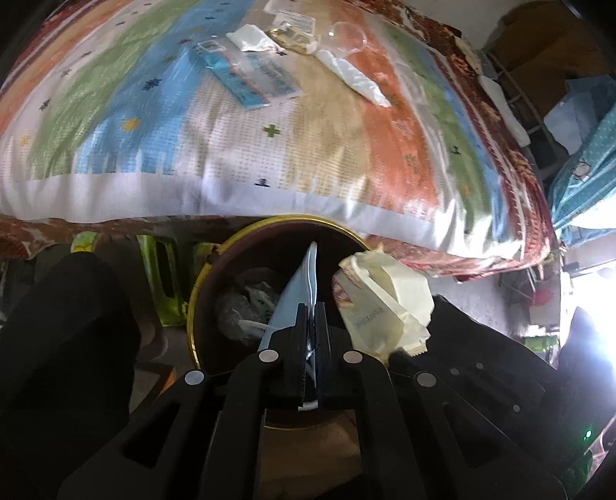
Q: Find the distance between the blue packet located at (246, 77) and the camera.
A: approximately 207 millimetres
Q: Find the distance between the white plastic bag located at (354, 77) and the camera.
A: approximately 273 millimetres
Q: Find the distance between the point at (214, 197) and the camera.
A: approximately 201 millimetres
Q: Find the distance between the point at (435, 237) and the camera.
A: approximately 317 millimetres
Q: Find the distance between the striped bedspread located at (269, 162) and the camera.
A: approximately 203 millimetres
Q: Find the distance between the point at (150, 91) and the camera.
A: approximately 161 millimetres
